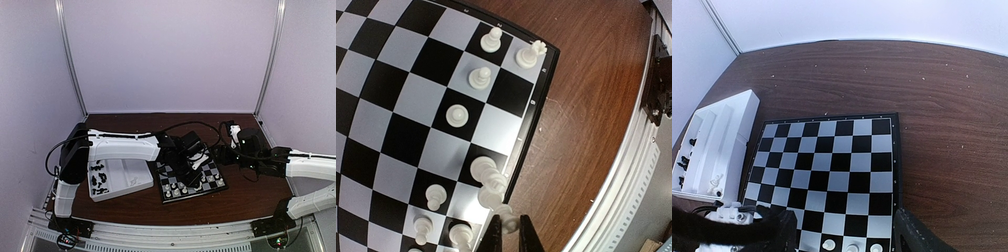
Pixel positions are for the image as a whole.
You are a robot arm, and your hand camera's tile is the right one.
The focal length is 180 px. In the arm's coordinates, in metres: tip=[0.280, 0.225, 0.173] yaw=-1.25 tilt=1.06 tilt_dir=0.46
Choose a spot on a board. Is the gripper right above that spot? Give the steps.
Board: pixel (829, 162)
Going straight down, the gripper lands at: (872, 229)
Gap right in the image: about -0.061 m
Gap up in the image: about 0.106 m
Image right, in the arm's axes = (cos(yaw), sin(yaw)) = (cos(-1.25), sin(-1.25)) = (0.315, -0.949)
Image up, in the arm's axes = (-sin(yaw), cos(yaw)) = (0.949, 0.315)
Move = gap right * image right + gap up * image up = -0.061 * (0.315, -0.949) + 0.106 * (0.949, 0.315) = (0.081, 0.091) m
Target = tip + move = (0.280, 0.225) + (0.081, 0.091) = (0.361, 0.316) m
Length of the move = sqrt(0.081^2 + 0.091^2) = 0.122 m
Lined up (within 0.02 m)? 0.122 >= 0.02, so no
